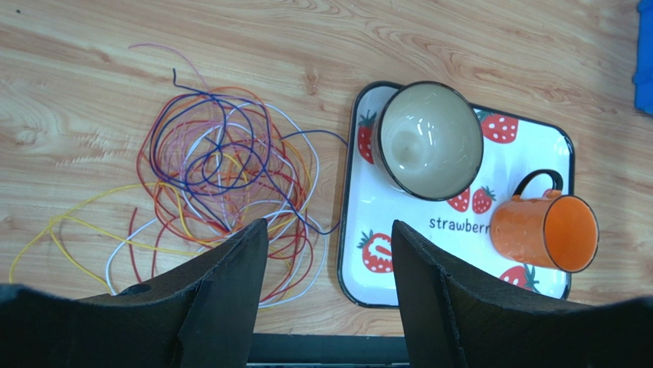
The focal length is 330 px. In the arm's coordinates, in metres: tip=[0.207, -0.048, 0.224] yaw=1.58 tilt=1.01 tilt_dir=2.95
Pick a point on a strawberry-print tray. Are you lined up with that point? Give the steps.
Strawberry-print tray: at (398, 207)
Spot straight below the gripper: (268, 222)
Error right in the image ~ 0.158 m
Error up in the image ~ 0.021 m
Image right, in the arm's axes = (cos(yaw), sin(yaw)) = (cos(1.58), sin(1.58)) = (-0.009, 1.000)
Image up, in the arm's axes = (-sin(yaw), cos(yaw)) = (-1.000, -0.009)
Move = error right * image right + error up * image up = 0.158 * (-0.009, 1.000) + 0.021 * (-1.000, -0.009) = (-0.022, 0.158) m
New position = tip + move = (0.207, -0.048) + (-0.022, 0.158) = (0.185, 0.110) m
Distance to move = sqrt((-0.022)**2 + 0.158**2) = 0.160 m
Lined up (within 0.02 m)? 0.160 >= 0.02, so no
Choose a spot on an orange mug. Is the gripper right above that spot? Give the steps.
Orange mug: at (544, 230)
Spot straight below the gripper: (268, 222)
Error right in the image ~ 0.294 m
Error up in the image ~ -0.005 m
Image right, in the arm's axes = (cos(yaw), sin(yaw)) = (cos(1.58), sin(1.58)) = (-0.009, 1.000)
Image up, in the arm's axes = (-sin(yaw), cos(yaw)) = (-1.000, -0.009)
Move = error right * image right + error up * image up = 0.294 * (-0.009, 1.000) + (-0.005) * (-1.000, -0.009) = (0.002, 0.294) m
New position = tip + move = (0.207, -0.048) + (0.002, 0.294) = (0.209, 0.246) m
Distance to move = sqrt(0.002**2 + 0.294**2) = 0.294 m
Lined up (within 0.02 m)? 0.294 >= 0.02, so no
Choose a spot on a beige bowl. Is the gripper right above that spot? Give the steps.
Beige bowl: at (429, 142)
Spot straight below the gripper: (268, 222)
Error right in the image ~ 0.187 m
Error up in the image ~ 0.099 m
Image right, in the arm's axes = (cos(yaw), sin(yaw)) = (cos(1.58), sin(1.58)) = (-0.009, 1.000)
Image up, in the arm's axes = (-sin(yaw), cos(yaw)) = (-1.000, -0.009)
Move = error right * image right + error up * image up = 0.187 * (-0.009, 1.000) + 0.099 * (-1.000, -0.009) = (-0.101, 0.186) m
New position = tip + move = (0.207, -0.048) + (-0.101, 0.186) = (0.106, 0.138) m
Distance to move = sqrt((-0.101)**2 + 0.186**2) = 0.212 m
Lined up (within 0.02 m)? 0.212 >= 0.02, so no
